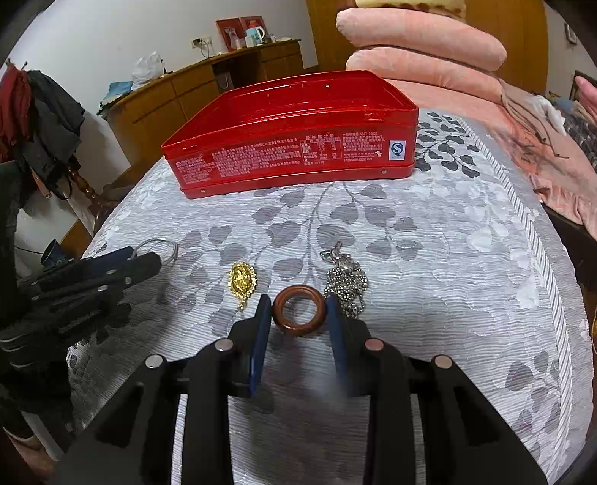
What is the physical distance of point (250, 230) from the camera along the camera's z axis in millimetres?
187

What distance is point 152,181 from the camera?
293 millimetres

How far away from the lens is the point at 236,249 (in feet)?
0.58

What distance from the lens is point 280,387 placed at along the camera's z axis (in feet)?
0.35

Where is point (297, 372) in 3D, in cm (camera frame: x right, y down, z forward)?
(-0.1, 6.9, 11.1)

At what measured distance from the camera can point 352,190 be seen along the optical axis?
0.20 meters

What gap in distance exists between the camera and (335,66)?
2962 millimetres

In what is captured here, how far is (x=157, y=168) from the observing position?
32.3cm

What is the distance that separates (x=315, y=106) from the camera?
350mm

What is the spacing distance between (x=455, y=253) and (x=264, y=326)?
13.6 cm

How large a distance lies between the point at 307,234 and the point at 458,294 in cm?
11.5

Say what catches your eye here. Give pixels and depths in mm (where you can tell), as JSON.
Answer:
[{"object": "red tin box", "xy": [294, 148], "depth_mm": 187}, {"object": "gold oval pendant", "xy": [242, 279], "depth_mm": 152}, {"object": "brown wooden ring", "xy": [299, 310]}]

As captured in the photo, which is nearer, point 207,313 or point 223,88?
point 207,313

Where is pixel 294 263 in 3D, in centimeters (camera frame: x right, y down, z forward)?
(-0.3, 1.4, 15.8)

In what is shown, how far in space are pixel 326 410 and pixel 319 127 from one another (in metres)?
0.19

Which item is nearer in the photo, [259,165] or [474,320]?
[474,320]

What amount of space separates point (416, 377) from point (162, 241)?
0.23 meters

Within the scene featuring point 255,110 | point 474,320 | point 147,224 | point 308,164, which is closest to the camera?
point 474,320
